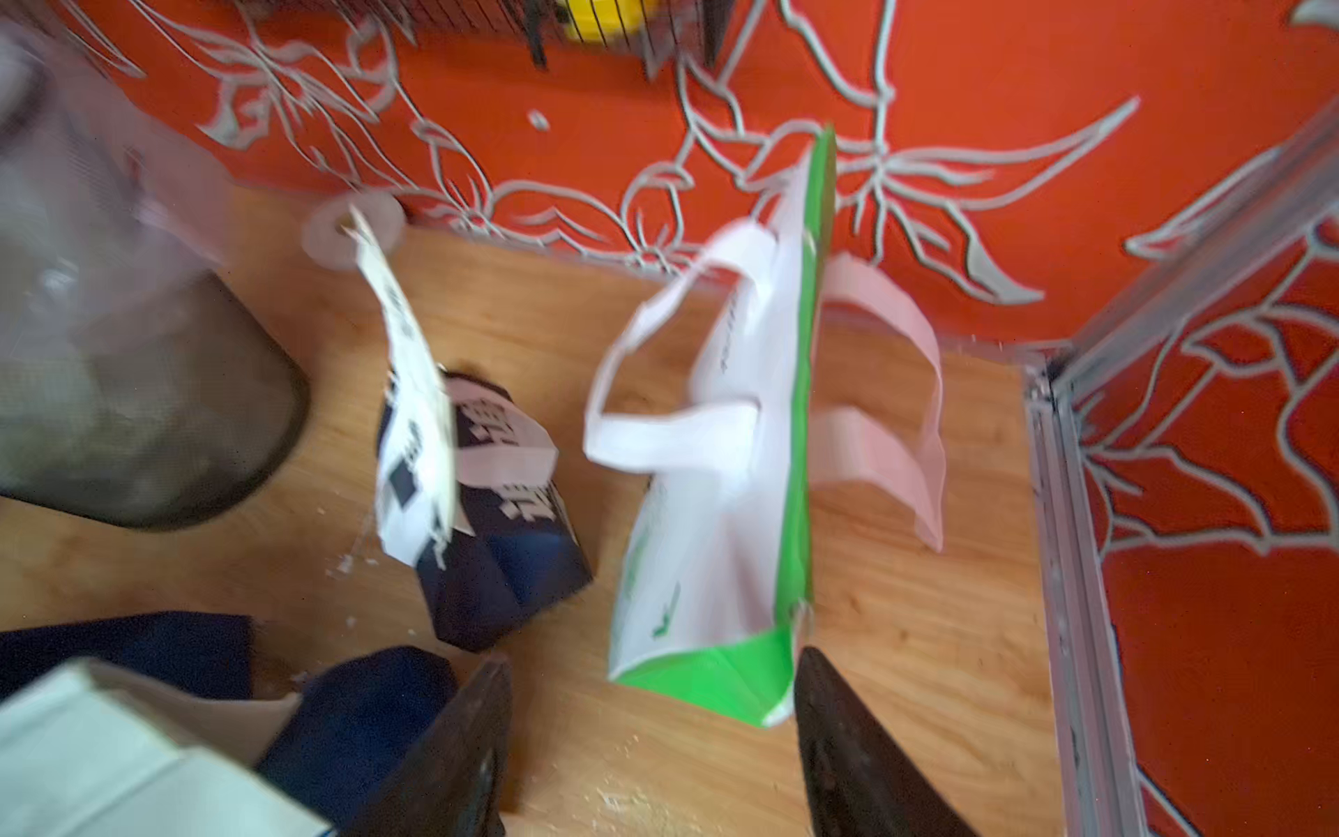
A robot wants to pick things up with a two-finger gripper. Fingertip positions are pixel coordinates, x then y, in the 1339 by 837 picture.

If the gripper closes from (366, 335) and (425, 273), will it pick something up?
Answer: Yes

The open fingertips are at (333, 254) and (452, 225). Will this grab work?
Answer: No

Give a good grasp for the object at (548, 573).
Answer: [[355, 398], [494, 344]]

